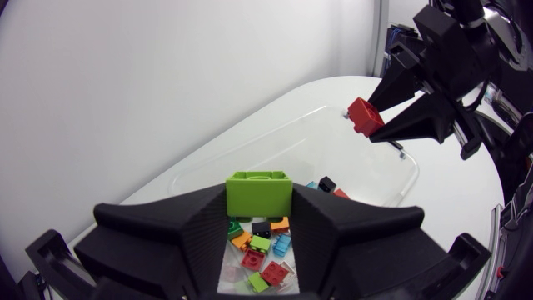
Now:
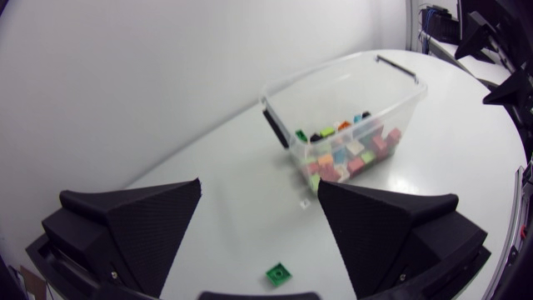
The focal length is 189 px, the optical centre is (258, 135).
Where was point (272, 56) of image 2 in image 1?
[206, 94]
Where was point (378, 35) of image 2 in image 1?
[336, 57]
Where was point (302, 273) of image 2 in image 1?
out of view
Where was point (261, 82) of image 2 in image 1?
[192, 127]
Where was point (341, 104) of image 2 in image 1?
[292, 174]
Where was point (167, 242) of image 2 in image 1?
on the gripper
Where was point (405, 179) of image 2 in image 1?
hidden
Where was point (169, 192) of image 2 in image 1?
on the gripper
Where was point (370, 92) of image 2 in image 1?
[331, 155]
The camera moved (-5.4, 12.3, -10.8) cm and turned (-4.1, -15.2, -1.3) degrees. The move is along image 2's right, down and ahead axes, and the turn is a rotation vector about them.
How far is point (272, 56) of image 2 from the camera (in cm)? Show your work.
Same point in image 1: (206, 94)
Lens distortion: too large to triangulate
Depth ≈ 59.7 cm
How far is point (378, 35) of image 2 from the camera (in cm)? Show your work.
Same point in image 1: (336, 57)
Lens distortion: too large to triangulate
Depth ≈ 83.8 cm
